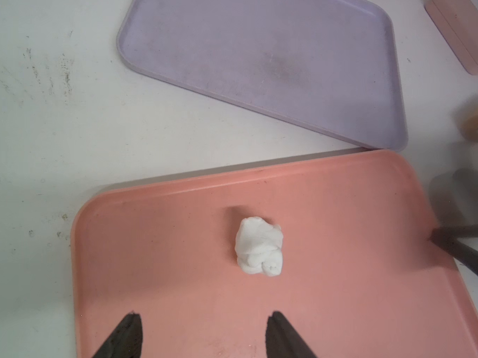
Operator check: the dough located at (259, 250) left or right of TCP?
=> right
What's the distance to the dough located at (259, 250) from the camera position? (in centimeters)
=> 20.4
